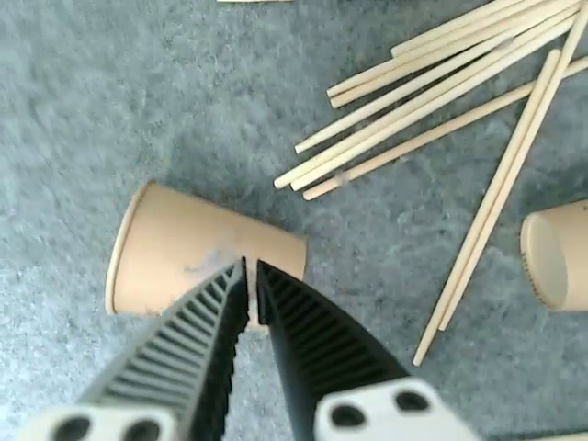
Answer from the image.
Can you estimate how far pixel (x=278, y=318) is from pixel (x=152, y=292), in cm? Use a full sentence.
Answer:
Pixel (x=152, y=292) and pixel (x=278, y=318) sit about 9.3cm from each other.
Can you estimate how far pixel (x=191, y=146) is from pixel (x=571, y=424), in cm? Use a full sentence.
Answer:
Pixel (x=571, y=424) and pixel (x=191, y=146) sit about 28.2cm from each other.
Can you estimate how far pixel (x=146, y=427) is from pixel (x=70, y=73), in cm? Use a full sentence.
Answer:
Pixel (x=70, y=73) and pixel (x=146, y=427) sit about 21.8cm from each other.
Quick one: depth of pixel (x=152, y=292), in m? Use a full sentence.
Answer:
From where the picture was taken, pixel (x=152, y=292) is about 0.180m away.
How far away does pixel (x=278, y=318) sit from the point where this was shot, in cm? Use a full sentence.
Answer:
In this image, the depth of pixel (x=278, y=318) is roughly 10.7cm.
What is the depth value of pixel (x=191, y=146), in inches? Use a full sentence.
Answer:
The distance between the lens and pixel (x=191, y=146) is 9.1in.
